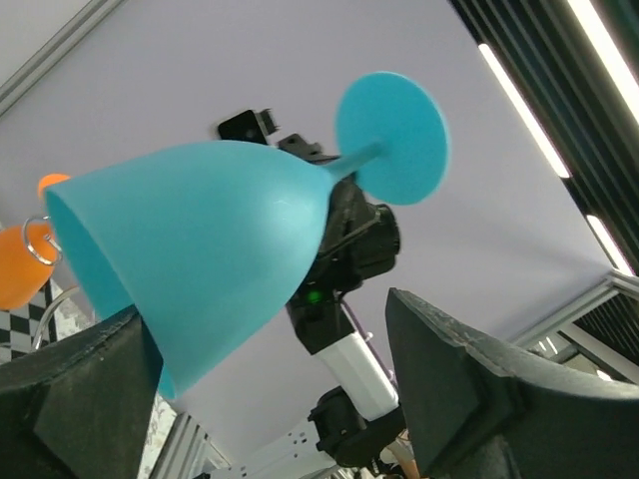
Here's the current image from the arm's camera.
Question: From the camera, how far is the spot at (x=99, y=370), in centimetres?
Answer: 8.3 centimetres

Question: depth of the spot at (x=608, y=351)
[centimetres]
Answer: 514.6 centimetres

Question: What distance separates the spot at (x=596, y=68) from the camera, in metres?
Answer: 2.426 metres

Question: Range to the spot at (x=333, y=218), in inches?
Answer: 11.8 inches

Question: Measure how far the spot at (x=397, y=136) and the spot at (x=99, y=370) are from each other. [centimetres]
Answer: 19.8 centimetres

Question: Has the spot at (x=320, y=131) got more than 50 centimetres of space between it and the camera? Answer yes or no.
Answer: yes

